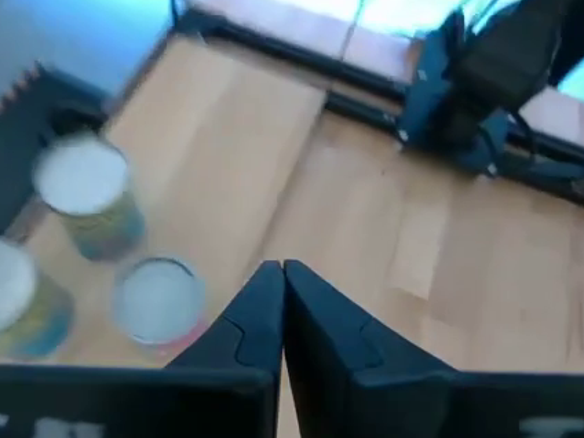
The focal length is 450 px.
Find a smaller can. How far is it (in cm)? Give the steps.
Position in the image: (157, 300)
Endpoints: (112, 307), (204, 307)
Apparent size = 204 − 112 = 92 px
True size ≈ 6.4 cm
Distance from the camera = focal length × true size ÷ apparent size = 450 × 6.4 ÷ 92 = 31.3 cm
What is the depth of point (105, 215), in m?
0.338
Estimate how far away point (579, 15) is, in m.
0.806
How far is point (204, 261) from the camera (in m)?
0.415
